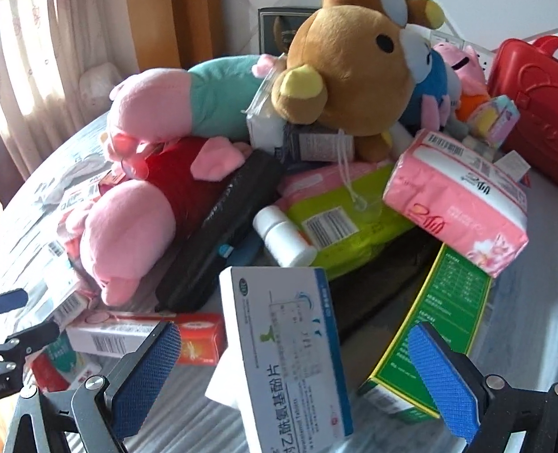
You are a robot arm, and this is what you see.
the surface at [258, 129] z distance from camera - 0.20 m.
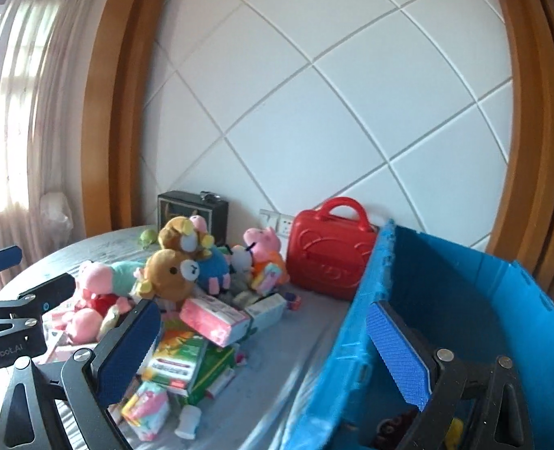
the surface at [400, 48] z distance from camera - 0.60 m.
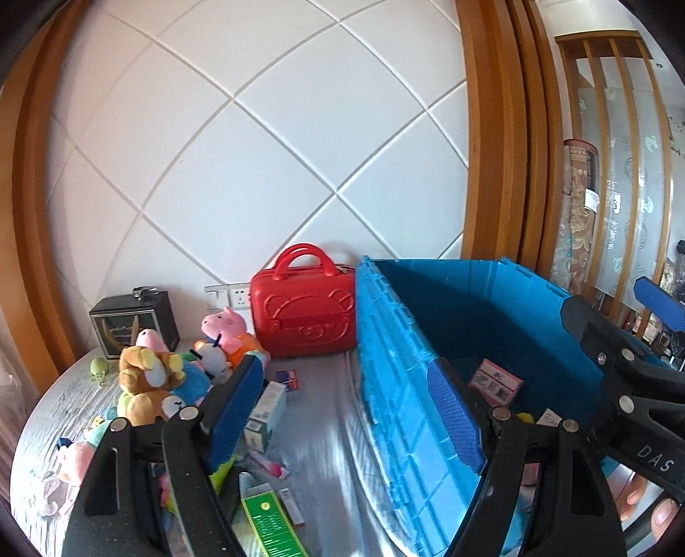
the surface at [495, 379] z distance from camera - 0.50 m.
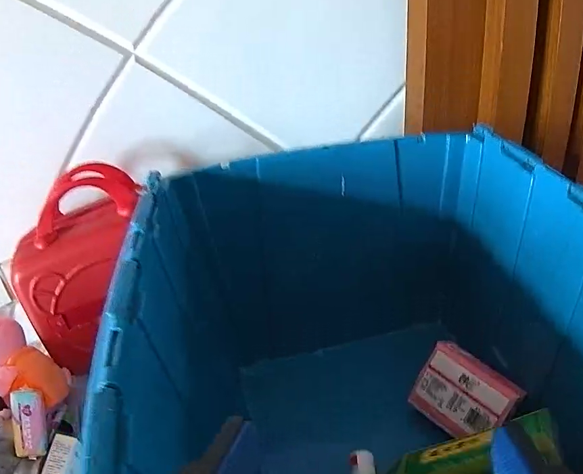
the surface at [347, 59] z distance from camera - 0.66 m.
